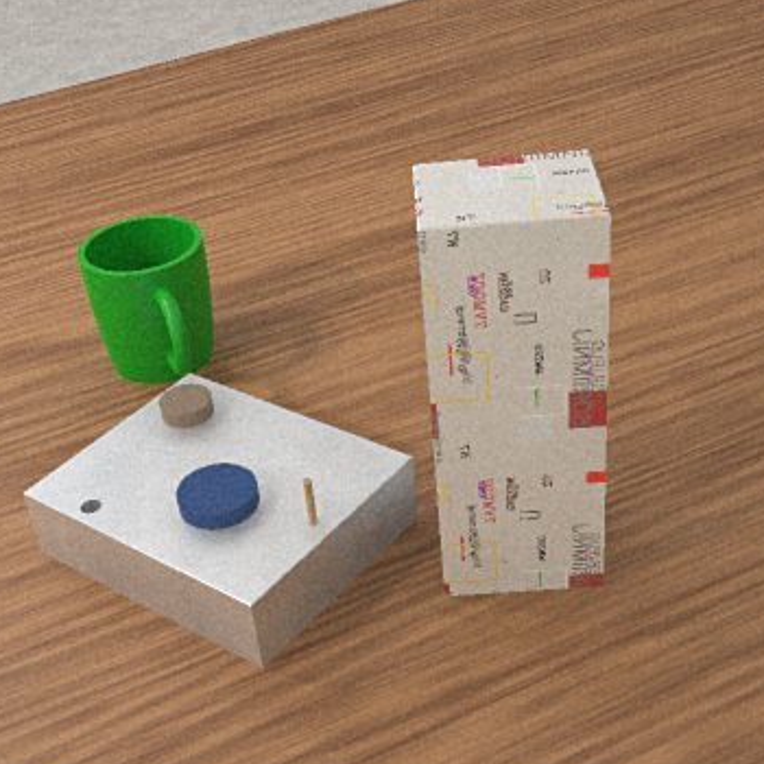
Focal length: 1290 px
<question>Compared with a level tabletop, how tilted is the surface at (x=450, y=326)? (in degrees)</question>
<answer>90°</answer>
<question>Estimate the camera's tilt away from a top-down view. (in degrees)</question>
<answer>56°</answer>
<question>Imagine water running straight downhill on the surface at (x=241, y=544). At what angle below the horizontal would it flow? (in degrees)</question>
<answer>0°</answer>
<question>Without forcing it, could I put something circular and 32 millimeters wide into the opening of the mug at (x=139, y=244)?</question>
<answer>Yes</answer>
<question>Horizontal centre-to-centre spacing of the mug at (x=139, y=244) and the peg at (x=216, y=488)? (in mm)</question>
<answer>218 millimeters</answer>
